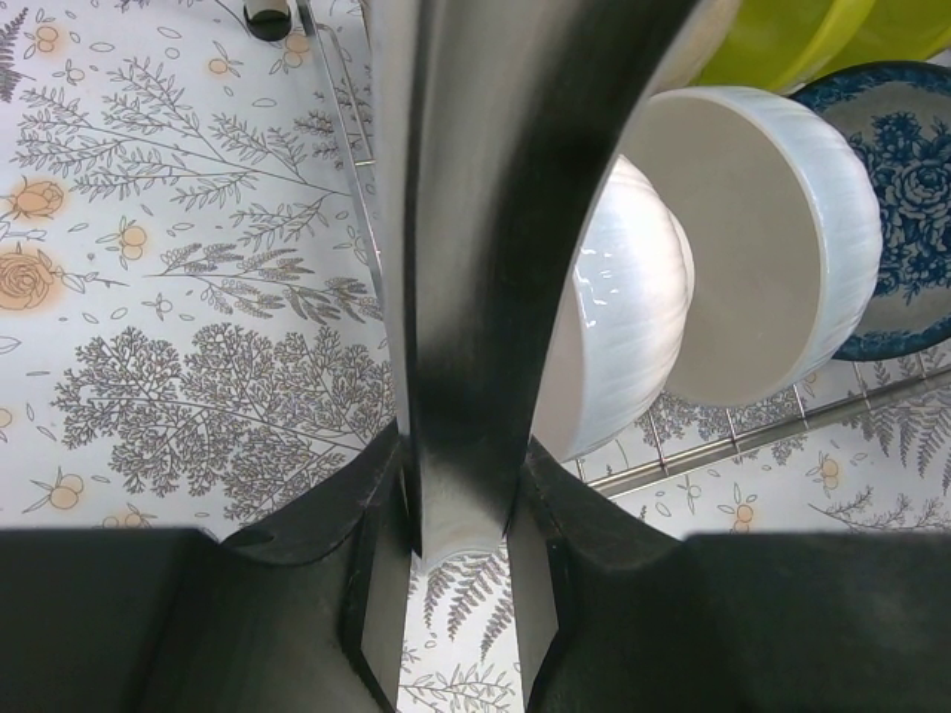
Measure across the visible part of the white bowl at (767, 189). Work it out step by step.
Actual size ≈ 9.5 cm
Edge pixels: (732, 88), (790, 384)
Size in the image = √((790 − 732)² + (384 − 88)²) = 302 px
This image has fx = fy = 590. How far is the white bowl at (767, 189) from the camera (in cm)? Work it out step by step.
Depth = focal length × actual size ÷ size in the image = 590 × 9.5 ÷ 302 = 18.6 cm
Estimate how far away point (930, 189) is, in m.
0.223
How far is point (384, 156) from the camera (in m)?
0.059
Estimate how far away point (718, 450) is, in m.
0.312
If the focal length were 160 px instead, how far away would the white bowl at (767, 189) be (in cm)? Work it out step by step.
Depth = focal length × actual size ÷ size in the image = 160 × 9.5 ÷ 302 = 5.0 cm
